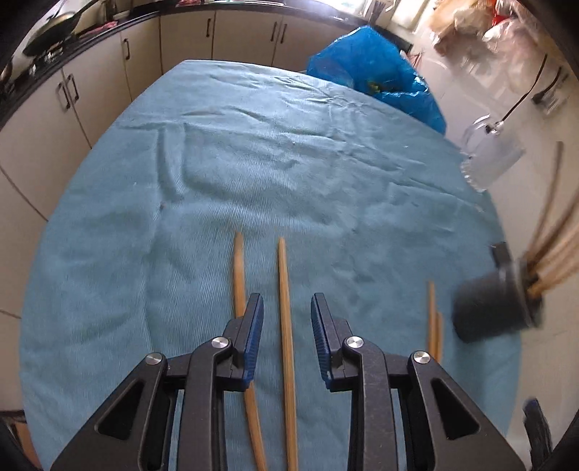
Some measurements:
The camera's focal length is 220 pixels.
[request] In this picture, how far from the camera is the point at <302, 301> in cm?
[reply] ~16.1 cm
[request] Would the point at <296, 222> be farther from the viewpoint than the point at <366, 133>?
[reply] No
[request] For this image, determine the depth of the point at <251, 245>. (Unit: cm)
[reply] ~17.0 cm
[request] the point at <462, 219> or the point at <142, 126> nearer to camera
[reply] The point at <142, 126>
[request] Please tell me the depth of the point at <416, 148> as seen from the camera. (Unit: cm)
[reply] ~30.6 cm
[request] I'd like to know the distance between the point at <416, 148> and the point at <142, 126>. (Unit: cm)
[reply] ~40.6 cm
